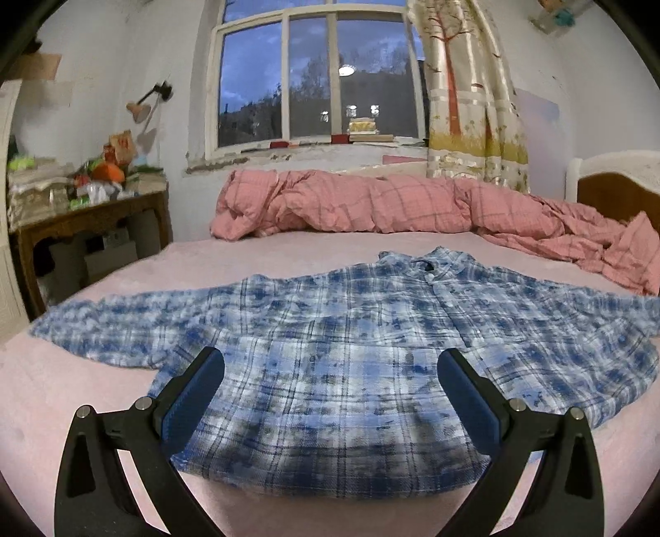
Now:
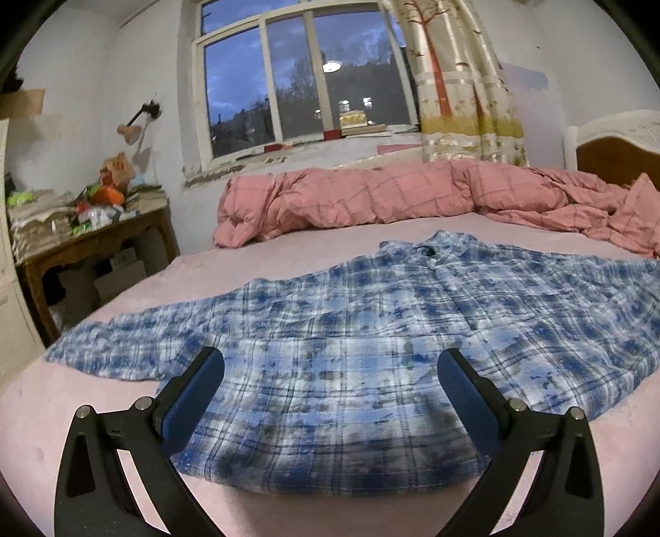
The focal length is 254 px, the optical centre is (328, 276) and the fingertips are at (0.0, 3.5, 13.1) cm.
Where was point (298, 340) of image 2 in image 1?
[301, 341]
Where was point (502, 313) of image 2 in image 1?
[495, 333]
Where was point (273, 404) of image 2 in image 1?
[274, 404]
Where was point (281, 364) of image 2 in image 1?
[283, 364]
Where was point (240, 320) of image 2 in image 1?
[238, 316]
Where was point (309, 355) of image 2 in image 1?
[313, 358]
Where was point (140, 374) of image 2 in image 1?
[131, 361]
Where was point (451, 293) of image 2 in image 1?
[447, 310]
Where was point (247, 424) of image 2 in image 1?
[247, 423]
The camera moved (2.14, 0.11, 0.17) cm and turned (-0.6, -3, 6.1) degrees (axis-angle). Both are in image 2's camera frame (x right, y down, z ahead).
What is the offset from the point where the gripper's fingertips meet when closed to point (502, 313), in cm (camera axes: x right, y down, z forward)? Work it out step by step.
Same point in image 1: (495, 333)
Lens distortion: too large to triangulate
Depth ≈ 25.4 cm
Right of the camera ≈ 21.3 cm
Down from the camera ≈ 4.5 cm
Offset = (right, down, depth) - fingertips = (21.3, 4.5, 25.4) - (0.0, 3.5, 13.1) = (21.3, 1.0, 12.3) cm
Between the fingers? no
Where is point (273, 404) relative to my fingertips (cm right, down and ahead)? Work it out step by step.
Same point in image 1: (274, 404)
Lens distortion: too large to triangulate
Depth ≈ 18.1 cm
Right of the camera ≈ -4.3 cm
Down from the camera ≈ 10.2 cm
Offset = (right, down, depth) - fingertips = (-4.3, 10.2, 18.1) - (0.0, 3.5, 13.1) = (-4.3, 6.7, 5.0) cm
Between the fingers? no
